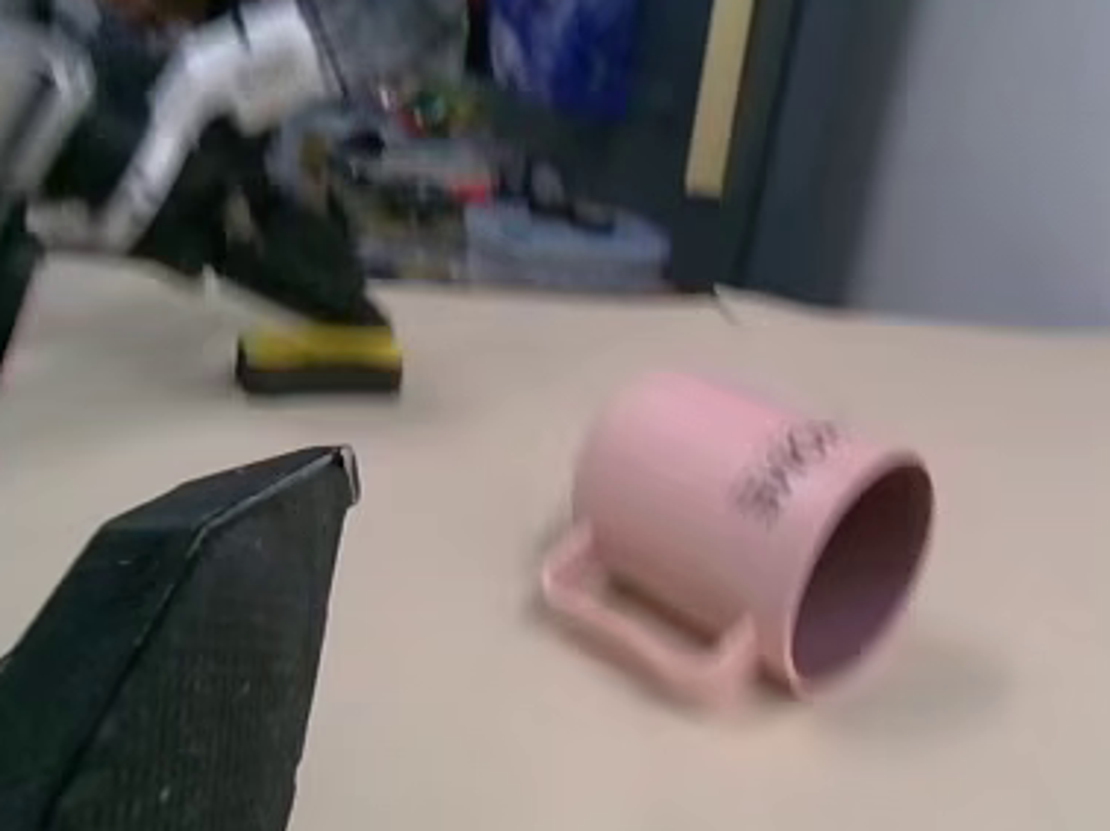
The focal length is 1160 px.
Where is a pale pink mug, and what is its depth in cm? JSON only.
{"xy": [729, 509], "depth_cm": 32.1}
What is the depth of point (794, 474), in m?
0.318
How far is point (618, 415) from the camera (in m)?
0.350
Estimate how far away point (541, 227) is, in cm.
108.9
